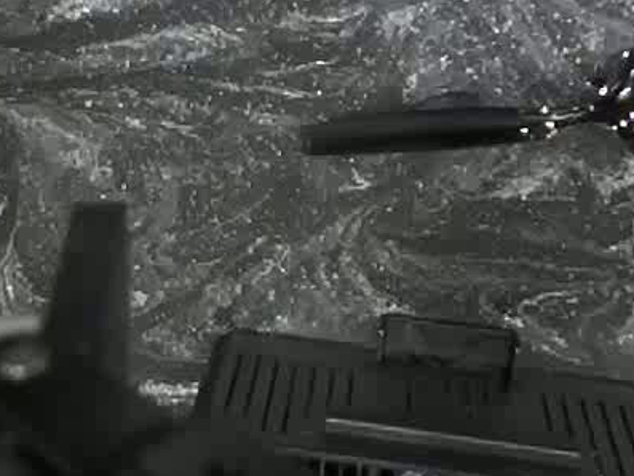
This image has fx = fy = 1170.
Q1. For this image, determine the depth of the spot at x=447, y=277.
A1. 64.3 cm

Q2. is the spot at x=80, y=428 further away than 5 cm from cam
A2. yes

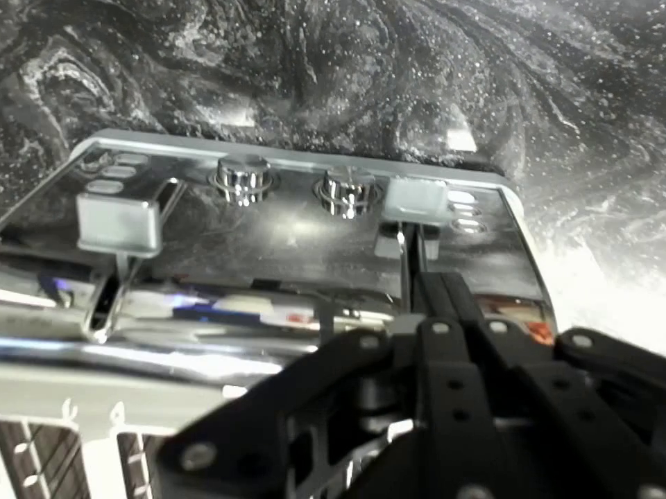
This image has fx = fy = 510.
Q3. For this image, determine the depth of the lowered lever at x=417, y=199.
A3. 27.1 cm

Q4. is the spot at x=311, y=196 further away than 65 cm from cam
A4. no

